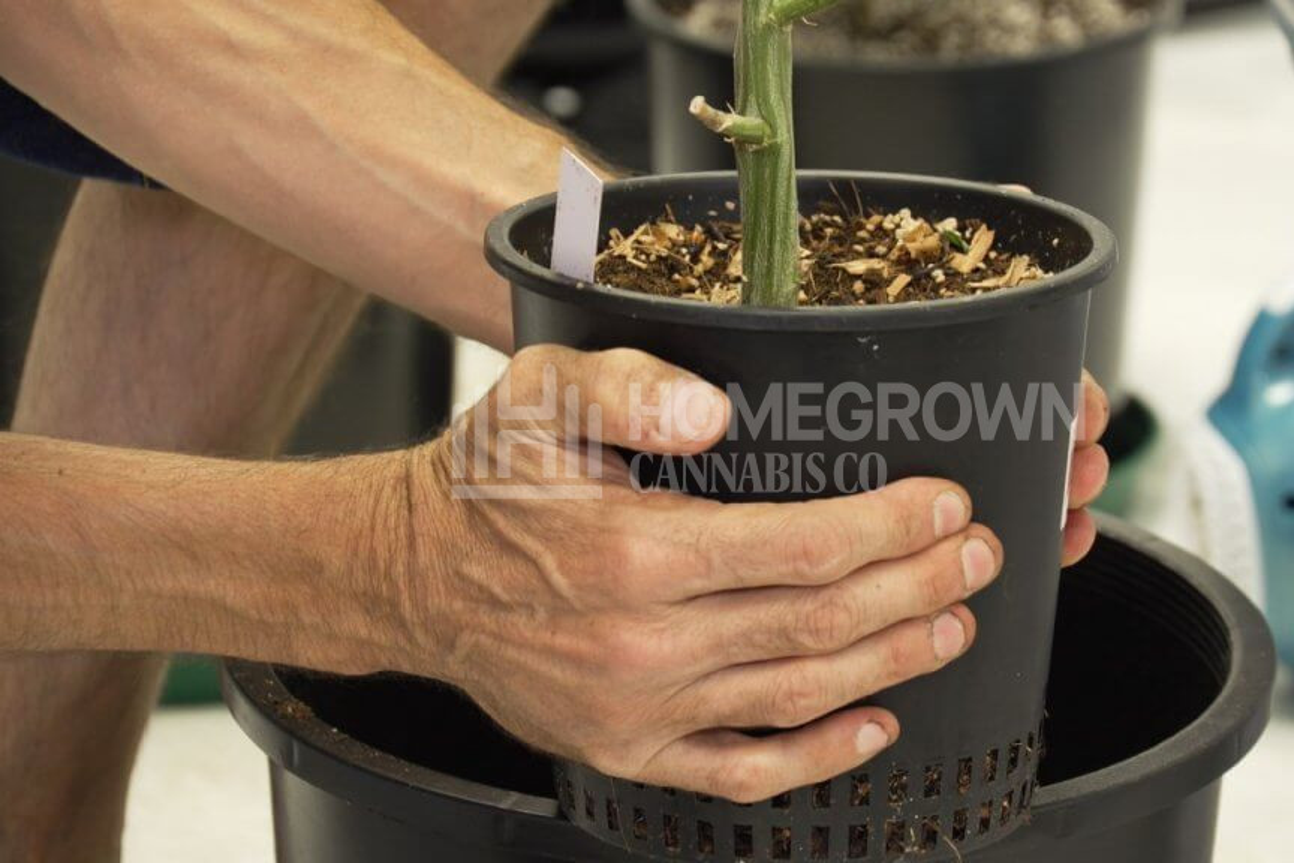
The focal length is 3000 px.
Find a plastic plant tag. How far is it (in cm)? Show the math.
Position in the image: (577, 220)
Opposite edges: (575, 279), (577, 156)
Size in the image = sqrt((577 - 575)^2 + (279 - 156)^2) = 123 px
Physical size: about 3.6 cm
Depth = focal length * physical size / size in the image = 3000 * 3.6 / 123 = 87.8 cm
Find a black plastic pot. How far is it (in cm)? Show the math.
Position in the image: (1091, 803)
Opposite edges: (277, 781), (1267, 695)
Size in the image = sqrt((1267 - 277)^2 + (781 - 695)^2) = 994 px
Physical size: about 32.8 cm
Depth = focal length * physical size / size in the image = 3000 * 32.8 / 994 = 99.0 cm
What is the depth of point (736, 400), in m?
0.841
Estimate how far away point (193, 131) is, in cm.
108.3
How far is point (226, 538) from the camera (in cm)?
93.8
